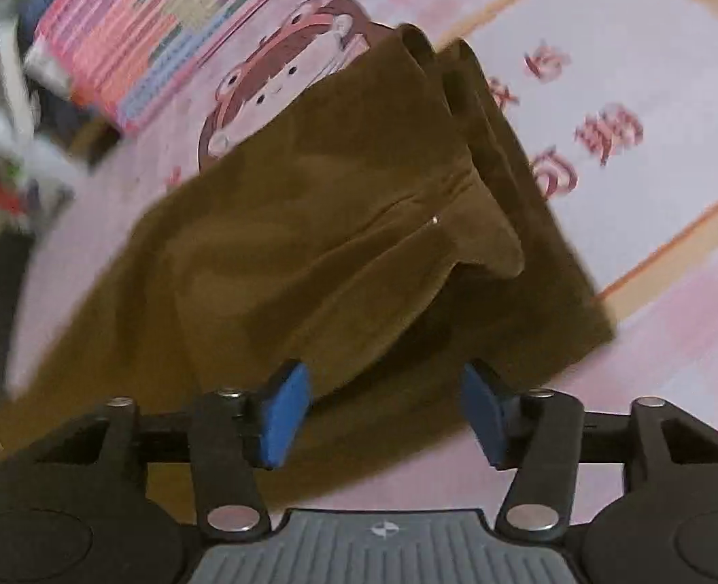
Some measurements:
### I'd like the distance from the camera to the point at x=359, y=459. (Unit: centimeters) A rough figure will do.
Somewhere near 21 centimeters.

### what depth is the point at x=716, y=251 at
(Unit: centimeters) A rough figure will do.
Its depth is about 15 centimeters.

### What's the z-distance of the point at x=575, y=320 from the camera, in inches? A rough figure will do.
Approximately 7 inches.

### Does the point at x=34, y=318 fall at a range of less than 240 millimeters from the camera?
no

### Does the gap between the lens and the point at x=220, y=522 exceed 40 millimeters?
yes

